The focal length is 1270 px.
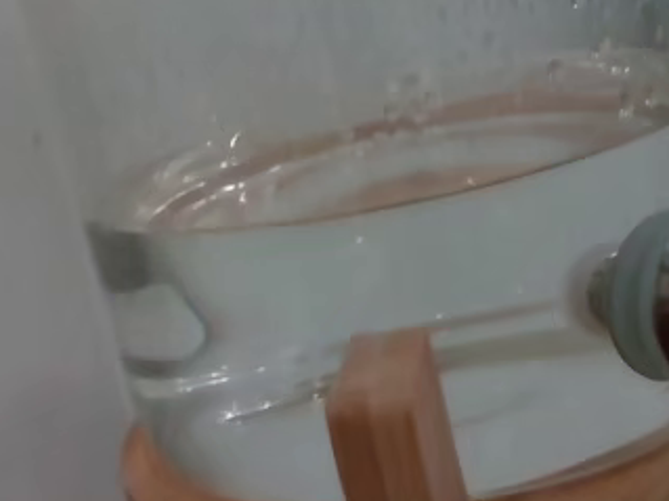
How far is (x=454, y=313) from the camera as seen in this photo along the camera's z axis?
242 mm

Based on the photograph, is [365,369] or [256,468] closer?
[365,369]

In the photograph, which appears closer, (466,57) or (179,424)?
(466,57)

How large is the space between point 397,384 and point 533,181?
51 millimetres

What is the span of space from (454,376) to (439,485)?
0.033m

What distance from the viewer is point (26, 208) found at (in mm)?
434

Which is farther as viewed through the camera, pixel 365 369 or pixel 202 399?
pixel 202 399

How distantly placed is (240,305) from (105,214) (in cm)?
3.8

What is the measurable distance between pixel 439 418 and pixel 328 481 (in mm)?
37

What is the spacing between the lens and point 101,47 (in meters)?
0.250

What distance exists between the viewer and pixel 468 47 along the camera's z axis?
0.751 feet

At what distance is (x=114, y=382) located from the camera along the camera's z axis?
471mm

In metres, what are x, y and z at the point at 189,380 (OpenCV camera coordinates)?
(-0.030, 0.027, 0.261)

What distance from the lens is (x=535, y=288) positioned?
0.244 m

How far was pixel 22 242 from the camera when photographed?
432mm

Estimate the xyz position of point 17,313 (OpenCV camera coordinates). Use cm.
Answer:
(-10.8, 2.2, 43.1)

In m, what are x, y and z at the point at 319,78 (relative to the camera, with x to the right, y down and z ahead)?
(-0.003, -0.032, 0.234)

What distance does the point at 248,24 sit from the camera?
23.6 cm

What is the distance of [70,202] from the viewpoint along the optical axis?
45.0 cm

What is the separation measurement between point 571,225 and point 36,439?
257 millimetres
